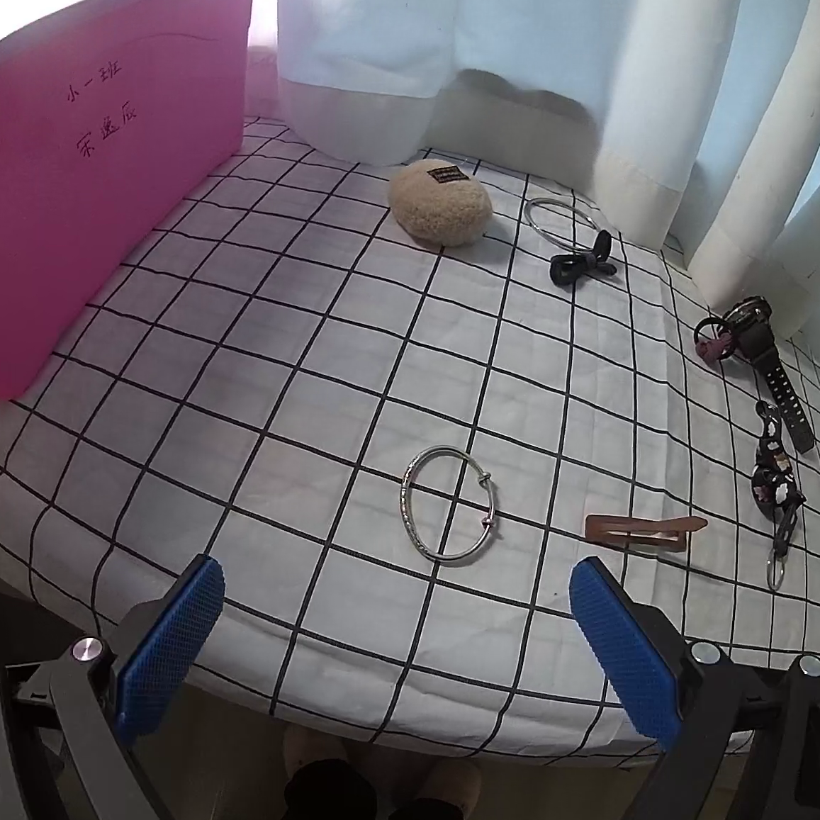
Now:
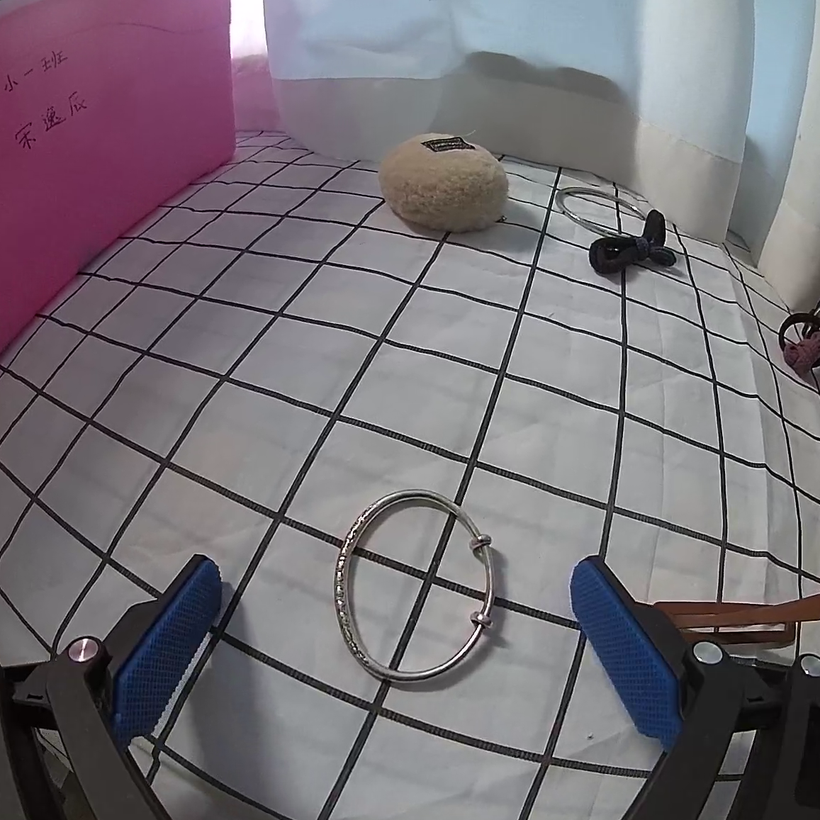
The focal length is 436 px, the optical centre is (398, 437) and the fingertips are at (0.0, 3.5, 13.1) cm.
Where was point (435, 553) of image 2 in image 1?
[457, 484]
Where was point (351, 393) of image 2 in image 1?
[392, 380]
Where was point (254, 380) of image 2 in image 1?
[320, 369]
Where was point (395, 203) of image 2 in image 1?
[404, 221]
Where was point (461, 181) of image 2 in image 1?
[459, 211]
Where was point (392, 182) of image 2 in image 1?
[403, 205]
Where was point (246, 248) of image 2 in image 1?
[283, 252]
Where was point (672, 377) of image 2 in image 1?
[604, 368]
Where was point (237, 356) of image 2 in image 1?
[301, 350]
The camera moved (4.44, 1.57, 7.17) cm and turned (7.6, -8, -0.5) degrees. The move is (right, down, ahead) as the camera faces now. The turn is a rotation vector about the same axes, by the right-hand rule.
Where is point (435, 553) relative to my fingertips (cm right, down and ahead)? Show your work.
Match in image 1: (457, 484)
Lens distortion: small
Without the rotation = (457, 484) rotated by (-7.6, 8, 0.5) degrees = (522, 547)
Parallax in x = 522 - 435 = 87 px
Pixels from centre = 522 - 398 = 124 px
Depth = (focal length · move right - pixels from centre · move ahead) / parallax = (436 · 4.44 - 124 · 7.17) / 87 = (1935.84 - 889.08) / 87 = 1046.76 / 87 = 12.0 cm
Right of the camera = (x - centre x) · depth / focal length = (435 - 398) · 12.0 / 436 = 1.0 cm
Down from the camera = (y - centre y) · depth / focal length = (553 - 437) · 12.0 / 436 = 3.2 cm
From the fingertips = (right, down, depth) - fingertips = (1.0, 3.2, 12.0) - (0.0, 3.5, 13.1) = (1.0, -0.3, -1.1) cm
Between the fingers? yes
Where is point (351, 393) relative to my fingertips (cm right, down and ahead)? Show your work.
Match in image 1: (392, 380)
Lens distortion: small
Without the rotation = (392, 380) rotated by (-7.6, 8, 0.5) degrees = (453, 438)
Parallax in x = 453 - 351 = 102 px
Pixels from centre = 453 - 398 = 55 px
Depth = (focal length · move right - pixels from centre · move ahead) / parallax = (436 · 4.44 - 55 · 7.17) / 102 = (1935.84 - 394.35) / 102 = 1541.49 / 102 = 15.1 cm
Right of the camera = (x - centre x) · depth / focal length = (351 - 398) · 15.1 / 436 = -1.6 cm
Down from the camera = (y - centre y) · depth / focal length = (393 - 437) · 15.1 / 436 = -1.5 cm
From the fingertips = (right, down, depth) - fingertips = (-1.6, -1.5, 15.1) - (0.0, 3.5, 13.1) = (-1.6, -5.0, 2.0) cm
Between the fingers? no
